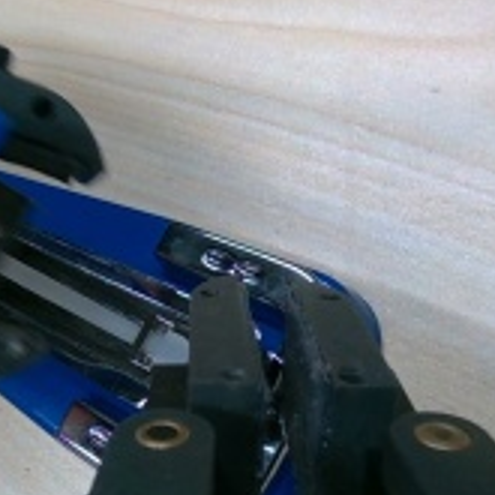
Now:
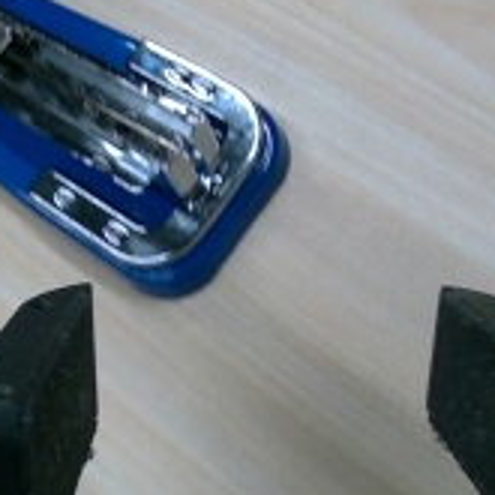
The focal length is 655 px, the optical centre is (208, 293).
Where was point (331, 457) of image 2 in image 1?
out of view
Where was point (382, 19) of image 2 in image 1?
[470, 129]
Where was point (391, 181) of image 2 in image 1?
out of view
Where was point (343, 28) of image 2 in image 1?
[420, 151]
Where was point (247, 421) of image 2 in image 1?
out of view
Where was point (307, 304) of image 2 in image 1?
out of view
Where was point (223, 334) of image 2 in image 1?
out of view
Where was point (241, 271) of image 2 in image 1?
out of view
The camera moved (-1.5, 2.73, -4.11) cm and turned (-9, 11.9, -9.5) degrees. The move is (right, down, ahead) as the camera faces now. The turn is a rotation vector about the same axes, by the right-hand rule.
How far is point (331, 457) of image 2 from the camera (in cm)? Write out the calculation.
In image 1: out of view, so can't triangulate
Estimated depth ≈ 15.5 cm
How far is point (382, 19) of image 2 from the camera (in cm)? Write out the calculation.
In image 1: (470, 129)
Lens distortion: small
Without the rotation = (470, 129) rotated by (9, -11.9, 9.5) degrees = (362, 64)
Parallax in y = 64 - 19 = 45 px
Pixels from centre = 64 - 293 = -229 px
Depth = (focal length · move down - pixels from centre · move ahead) / parallax = (655 · 2.73 - (-229) · (-4.11)) / 45 = (1788.15 - 941.19) / 45 = 846.96 / 45 = 18.8 cm
